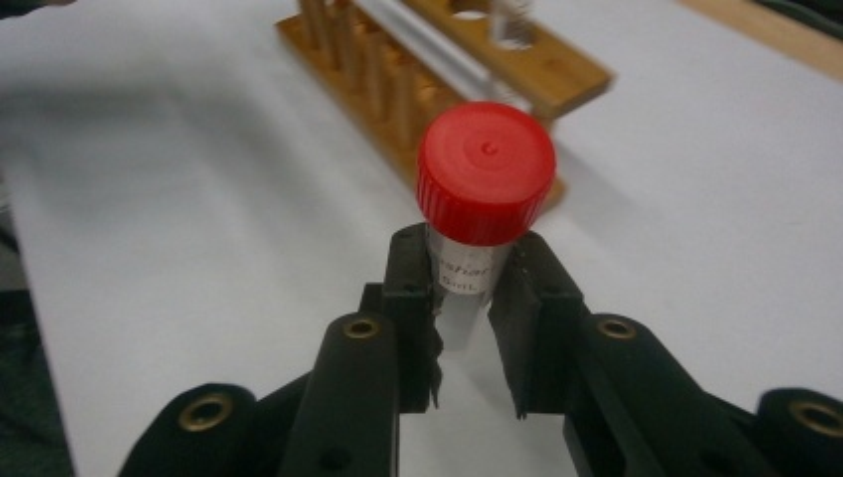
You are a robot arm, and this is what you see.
Input: Which way should the camera pan to bring the wooden tube rack at <551, 72> to the centre of the view, right or left?
Output: Right.
Input: Which half of the frame is the better place to drop a tool that must not touch the part of the wooden tube rack at <551, 72>, right or left?
Output: Left.
